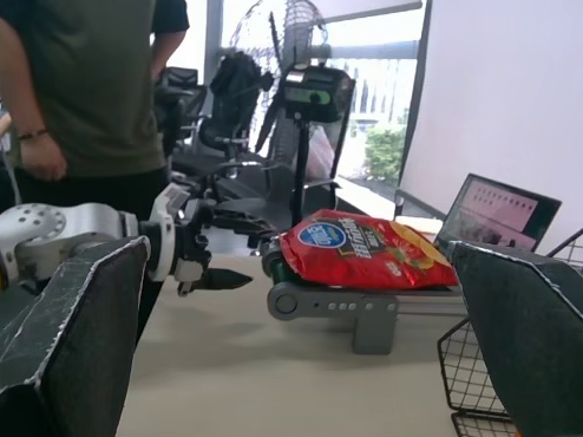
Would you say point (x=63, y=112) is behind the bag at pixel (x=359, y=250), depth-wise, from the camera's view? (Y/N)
Y

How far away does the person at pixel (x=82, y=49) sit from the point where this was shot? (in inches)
Approximately 37.2 inches.

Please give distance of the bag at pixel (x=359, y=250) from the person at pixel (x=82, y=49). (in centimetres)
Around 78.0 centimetres, point to point.

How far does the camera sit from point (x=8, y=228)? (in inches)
14.6 inches from the camera.

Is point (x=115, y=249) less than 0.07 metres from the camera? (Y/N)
N

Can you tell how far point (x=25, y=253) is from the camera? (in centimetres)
Its depth is about 36.9 centimetres.

